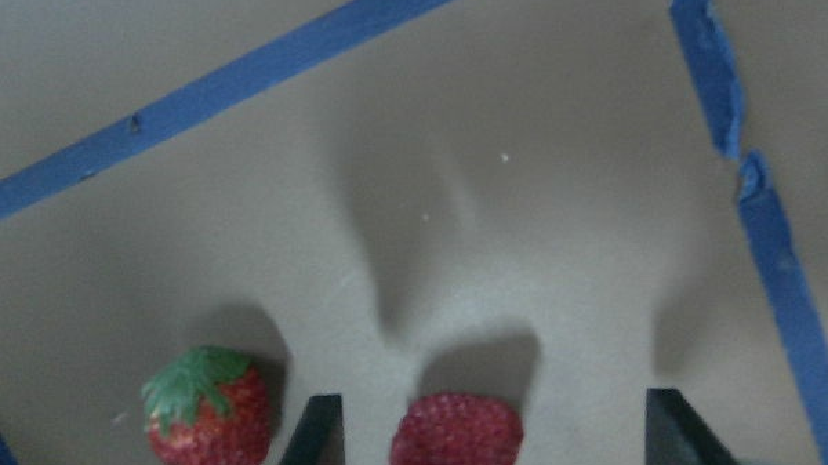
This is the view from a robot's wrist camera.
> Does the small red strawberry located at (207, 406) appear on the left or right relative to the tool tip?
Should be left.
